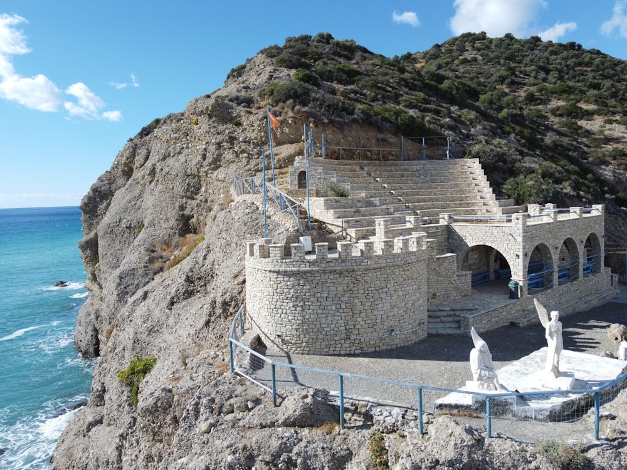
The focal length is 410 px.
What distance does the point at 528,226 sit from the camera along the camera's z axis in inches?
599

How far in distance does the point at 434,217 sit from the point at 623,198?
20.4 meters

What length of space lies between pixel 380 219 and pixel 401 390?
5863 millimetres

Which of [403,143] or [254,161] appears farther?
[403,143]

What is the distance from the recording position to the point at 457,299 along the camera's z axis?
15156 mm

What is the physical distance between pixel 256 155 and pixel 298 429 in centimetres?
1726

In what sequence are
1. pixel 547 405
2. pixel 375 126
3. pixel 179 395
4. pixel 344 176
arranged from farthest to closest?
pixel 375 126, pixel 344 176, pixel 179 395, pixel 547 405

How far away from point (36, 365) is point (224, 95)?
20040mm

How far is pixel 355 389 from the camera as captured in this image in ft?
31.1

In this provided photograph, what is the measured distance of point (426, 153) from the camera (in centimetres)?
2823

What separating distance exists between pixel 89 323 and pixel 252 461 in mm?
20585

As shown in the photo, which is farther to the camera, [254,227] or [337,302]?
[254,227]

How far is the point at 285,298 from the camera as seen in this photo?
37.7 ft

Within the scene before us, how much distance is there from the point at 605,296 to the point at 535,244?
6.42 meters

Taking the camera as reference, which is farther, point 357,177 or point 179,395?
point 357,177

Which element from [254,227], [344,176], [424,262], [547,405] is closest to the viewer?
[547,405]

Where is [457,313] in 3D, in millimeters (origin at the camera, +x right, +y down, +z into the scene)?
(4867, 2640, 13922)

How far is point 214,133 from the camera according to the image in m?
25.2

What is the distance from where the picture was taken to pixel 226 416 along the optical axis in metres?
9.24

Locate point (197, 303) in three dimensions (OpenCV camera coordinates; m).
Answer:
(-4.52, 2.67, 15.98)

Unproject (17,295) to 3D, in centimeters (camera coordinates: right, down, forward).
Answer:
(-2926, 598, 4066)

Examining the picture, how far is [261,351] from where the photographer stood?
11.7 meters

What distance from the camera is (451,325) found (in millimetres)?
13492
